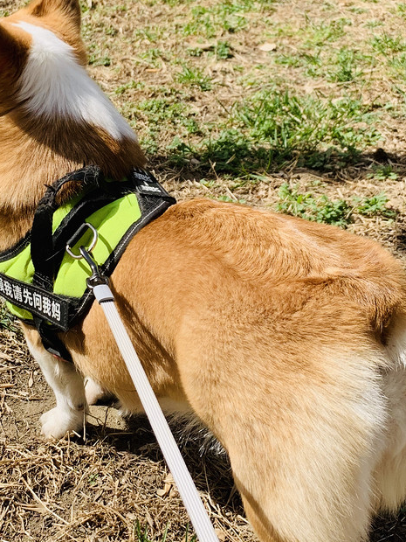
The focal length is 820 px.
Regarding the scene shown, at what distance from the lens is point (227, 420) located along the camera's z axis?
6.57 ft

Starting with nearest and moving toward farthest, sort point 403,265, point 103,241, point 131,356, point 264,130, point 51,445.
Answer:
point 131,356, point 103,241, point 51,445, point 403,265, point 264,130

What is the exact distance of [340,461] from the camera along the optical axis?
1.88 m

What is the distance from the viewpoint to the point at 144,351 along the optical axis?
2236 mm

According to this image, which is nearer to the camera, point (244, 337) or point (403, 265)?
point (244, 337)

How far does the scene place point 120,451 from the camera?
2.86 metres

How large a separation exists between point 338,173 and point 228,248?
2339mm

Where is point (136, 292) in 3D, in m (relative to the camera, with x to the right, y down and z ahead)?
(-0.18, 0.06, 2.20)

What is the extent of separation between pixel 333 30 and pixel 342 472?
4739 millimetres

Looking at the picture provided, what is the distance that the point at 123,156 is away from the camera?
2.48 meters

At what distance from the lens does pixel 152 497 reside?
2.69m

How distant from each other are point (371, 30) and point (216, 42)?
119 centimetres

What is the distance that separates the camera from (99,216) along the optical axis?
7.66 ft

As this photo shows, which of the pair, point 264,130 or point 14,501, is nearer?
point 14,501

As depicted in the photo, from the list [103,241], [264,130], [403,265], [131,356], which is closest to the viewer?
[131,356]

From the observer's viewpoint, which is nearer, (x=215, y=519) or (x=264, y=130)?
(x=215, y=519)

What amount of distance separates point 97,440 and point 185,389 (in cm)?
89

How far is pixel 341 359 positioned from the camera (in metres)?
1.89

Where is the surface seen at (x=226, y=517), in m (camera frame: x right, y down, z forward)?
(0.07, 0.76, 2.65)

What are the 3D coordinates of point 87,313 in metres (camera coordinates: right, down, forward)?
(-0.33, 0.12, 2.35)

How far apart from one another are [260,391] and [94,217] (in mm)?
737

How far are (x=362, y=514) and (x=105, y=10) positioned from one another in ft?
16.9

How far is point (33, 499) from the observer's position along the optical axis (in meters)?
2.64
